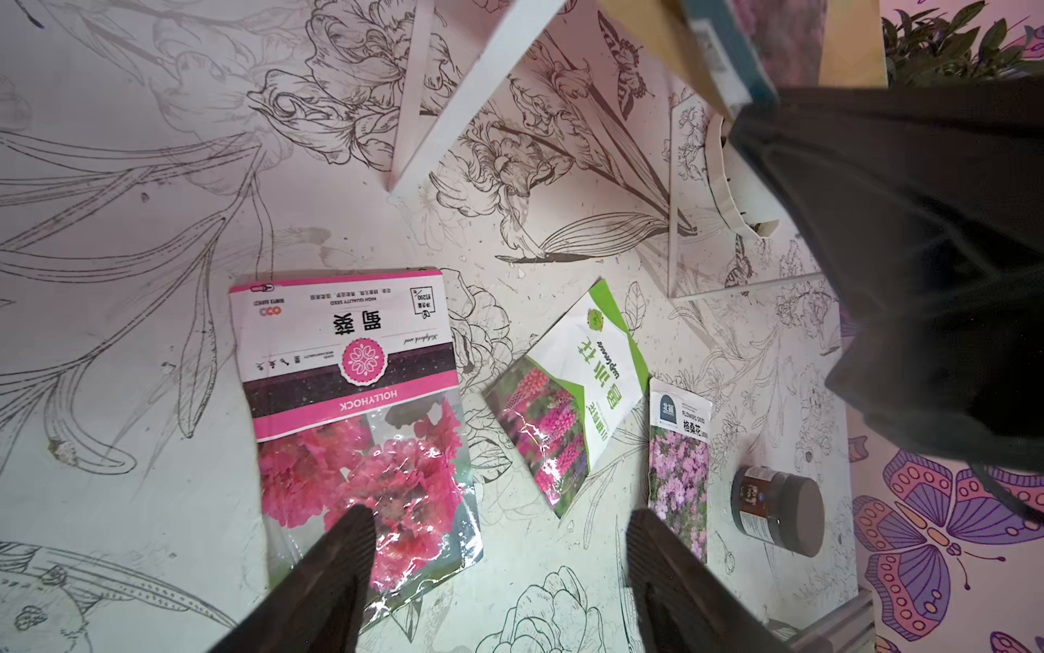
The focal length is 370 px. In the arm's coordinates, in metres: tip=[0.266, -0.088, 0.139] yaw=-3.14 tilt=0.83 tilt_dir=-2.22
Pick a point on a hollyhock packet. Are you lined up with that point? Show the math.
Hollyhock packet: at (350, 406)
Where the gripper would land if lowered vertically: (376, 451)
Gap right in the picture: about -0.015 m
Gap up in the picture: about 0.023 m
Picture right, in the arm's axes = (cos(yaw), sin(yaw)) = (cos(-3.14), sin(-3.14)) = (-1.000, -0.002)
Picture up, in the arm's axes = (-sin(yaw), cos(yaw)) = (0.002, -1.000)
Move = gap right * picture right + gap up * picture up = -0.015 * (-1.000, -0.002) + 0.023 * (0.002, -1.000) = (0.015, -0.023) m
New position = tip + move = (0.266, -0.088) + (0.015, -0.023) = (0.281, -0.111) m
Distance to move = sqrt(0.015^2 + (-0.023)^2) = 0.027 m
Lined up (within 0.02 m)? 0.027 >= 0.02, so no
